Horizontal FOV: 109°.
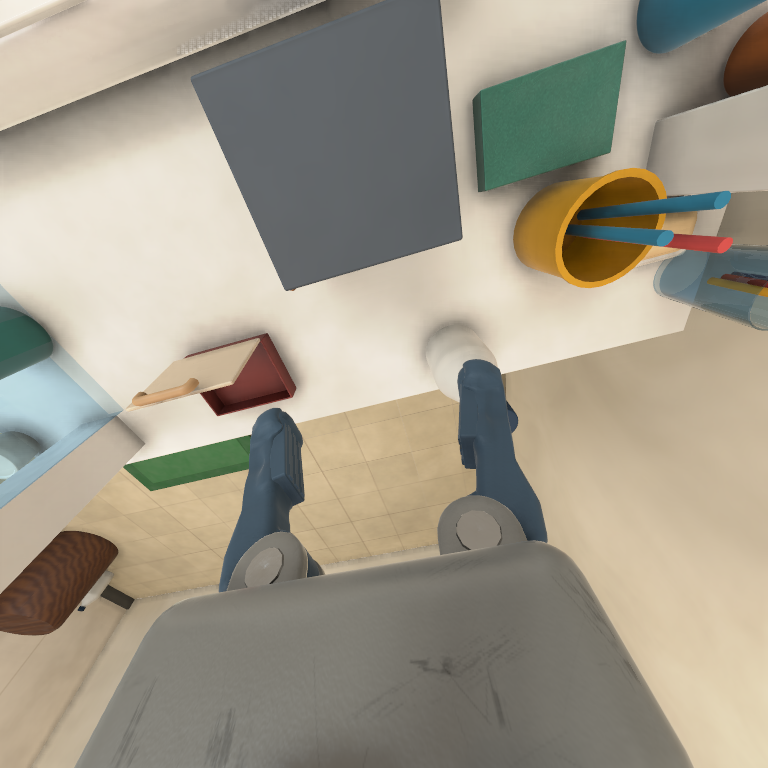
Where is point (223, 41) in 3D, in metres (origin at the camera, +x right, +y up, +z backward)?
(-0.146, 0.311, -0.248)

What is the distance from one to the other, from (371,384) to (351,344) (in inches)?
3.04

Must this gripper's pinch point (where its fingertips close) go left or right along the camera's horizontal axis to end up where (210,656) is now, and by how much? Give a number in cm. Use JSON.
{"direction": "left", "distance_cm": 2.1}

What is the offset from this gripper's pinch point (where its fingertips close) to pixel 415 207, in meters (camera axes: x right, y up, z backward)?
(0.026, 0.129, -0.064)

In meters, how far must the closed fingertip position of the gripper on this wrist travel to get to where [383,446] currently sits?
1.622

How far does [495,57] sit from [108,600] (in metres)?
4.064

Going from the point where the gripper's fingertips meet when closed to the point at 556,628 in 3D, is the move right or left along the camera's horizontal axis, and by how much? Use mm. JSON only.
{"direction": "right", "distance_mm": 25}

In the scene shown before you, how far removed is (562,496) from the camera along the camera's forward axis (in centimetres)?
113.7

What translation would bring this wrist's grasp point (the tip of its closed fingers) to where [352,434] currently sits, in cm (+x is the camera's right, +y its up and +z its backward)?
(-18.4, -29.3, -151.3)

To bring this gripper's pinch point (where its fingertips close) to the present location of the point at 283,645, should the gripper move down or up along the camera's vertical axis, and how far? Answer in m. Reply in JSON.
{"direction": "down", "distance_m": 0.028}

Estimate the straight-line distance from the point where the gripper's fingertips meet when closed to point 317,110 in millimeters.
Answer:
176

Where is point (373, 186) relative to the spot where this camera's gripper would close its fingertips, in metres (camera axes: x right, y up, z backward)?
(-0.003, 0.139, -0.057)

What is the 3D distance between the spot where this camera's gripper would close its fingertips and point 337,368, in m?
0.319

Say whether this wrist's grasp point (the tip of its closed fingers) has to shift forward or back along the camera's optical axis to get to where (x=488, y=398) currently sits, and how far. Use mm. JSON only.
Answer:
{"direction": "back", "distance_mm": 28}

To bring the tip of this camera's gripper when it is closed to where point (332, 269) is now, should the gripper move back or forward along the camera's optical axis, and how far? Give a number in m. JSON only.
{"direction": "forward", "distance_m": 0.083}

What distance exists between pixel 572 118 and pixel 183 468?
2.161m

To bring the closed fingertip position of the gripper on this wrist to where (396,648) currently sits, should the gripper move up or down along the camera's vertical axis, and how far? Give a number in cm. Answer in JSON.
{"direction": "down", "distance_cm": 2.6}

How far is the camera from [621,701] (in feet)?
0.091

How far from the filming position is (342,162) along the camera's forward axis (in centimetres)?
17.3

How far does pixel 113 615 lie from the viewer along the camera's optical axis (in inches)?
96.92
